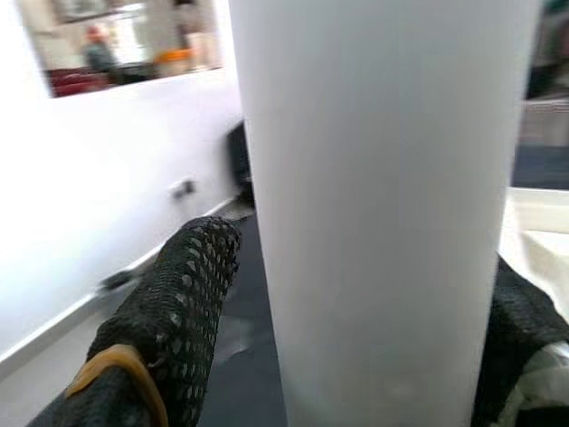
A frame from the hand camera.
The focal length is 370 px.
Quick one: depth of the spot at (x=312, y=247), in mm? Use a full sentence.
The spot at (x=312, y=247) lies at roughly 58 millimeters from the camera.
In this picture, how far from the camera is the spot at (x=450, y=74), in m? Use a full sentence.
The camera sees the spot at (x=450, y=74) at a depth of 0.050 meters.
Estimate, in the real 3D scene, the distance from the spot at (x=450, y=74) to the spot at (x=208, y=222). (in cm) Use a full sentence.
The 3D distance between the spot at (x=450, y=74) and the spot at (x=208, y=222) comes to 6.0 centimeters.
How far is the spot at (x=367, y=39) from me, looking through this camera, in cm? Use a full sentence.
Looking through the camera, the spot at (x=367, y=39) is about 4.9 centimeters away.
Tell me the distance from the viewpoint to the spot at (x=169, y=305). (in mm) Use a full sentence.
Relative to the camera, the spot at (x=169, y=305) sits at a depth of 61 millimeters.
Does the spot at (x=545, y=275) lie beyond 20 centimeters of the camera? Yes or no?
yes
